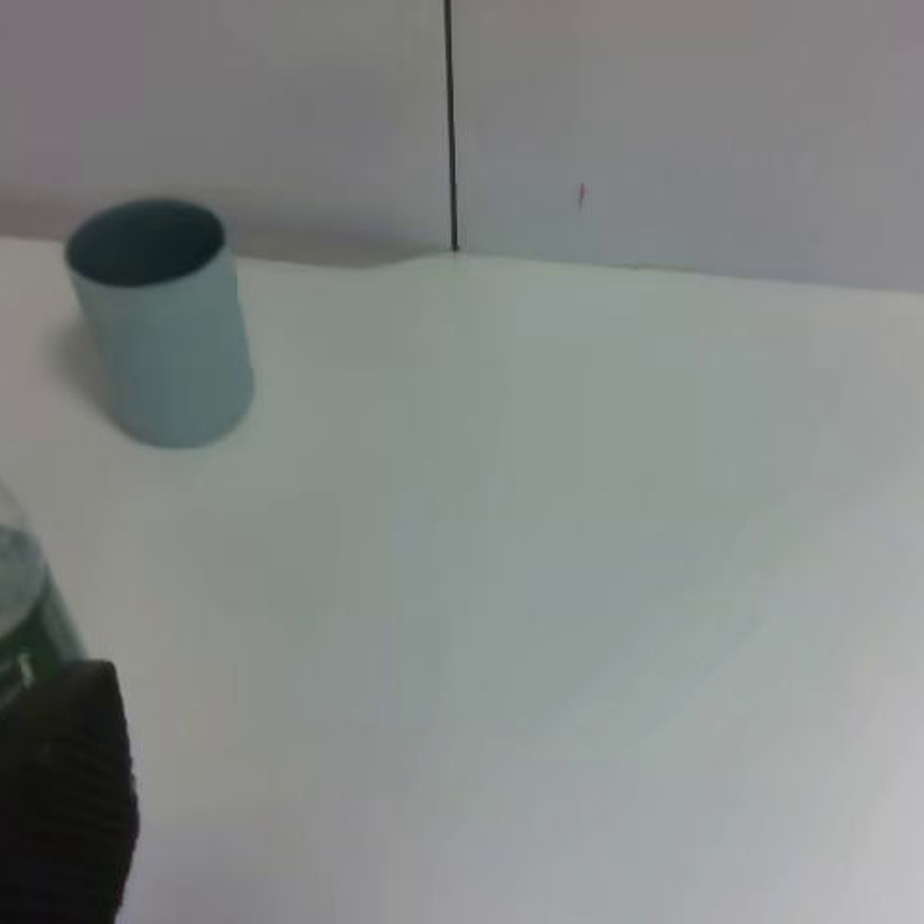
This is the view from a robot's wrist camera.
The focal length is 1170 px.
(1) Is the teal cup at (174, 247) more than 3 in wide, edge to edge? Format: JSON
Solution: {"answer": false}
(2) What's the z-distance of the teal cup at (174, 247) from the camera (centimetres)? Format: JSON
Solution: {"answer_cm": 56.0}
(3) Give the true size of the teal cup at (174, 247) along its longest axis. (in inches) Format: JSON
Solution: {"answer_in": 4.6}
